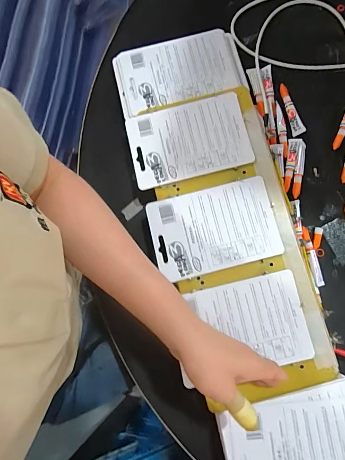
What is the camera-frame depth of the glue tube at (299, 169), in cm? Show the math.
Edge pixels: (301, 139), (296, 199)
Physical size across the view ≈ 8.9 cm
Apparent size = √((301 − 296)² + (199 − 139)²) = 60 px
Focal length ≈ 310 px
Distance = focal length × physical size ÷ apparent size = 310 × 8.9 ÷ 60 = 46.0 cm
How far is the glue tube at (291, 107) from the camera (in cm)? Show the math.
Edge pixels: (283, 83), (299, 137)
Physical size across the view ≈ 8.6 cm
Apparent size = √((299 − 283)² + (137 − 83)²) = 56 px
Distance = focal length × physical size ÷ apparent size = 310 × 8.6 ÷ 56 = 47.6 cm
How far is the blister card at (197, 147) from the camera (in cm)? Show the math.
Edge pixels: (131, 157), (246, 127)
Physical size across the view ≈ 16.5 cm
Apparent size = √((246 − 131)² + (157 − 127)²) = 119 px
Distance = focal length × physical size ÷ apparent size = 310 × 16.5 ÷ 119 = 43.0 cm
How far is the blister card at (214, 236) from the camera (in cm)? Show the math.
Edge pixels: (152, 245), (273, 214)
Physical size across the view ≈ 16.5 cm
Apparent size = √((273 − 152)² + (245 − 214)²) = 125 px
Distance = focal length × physical size ÷ apparent size = 310 × 16.5 ÷ 125 = 40.9 cm
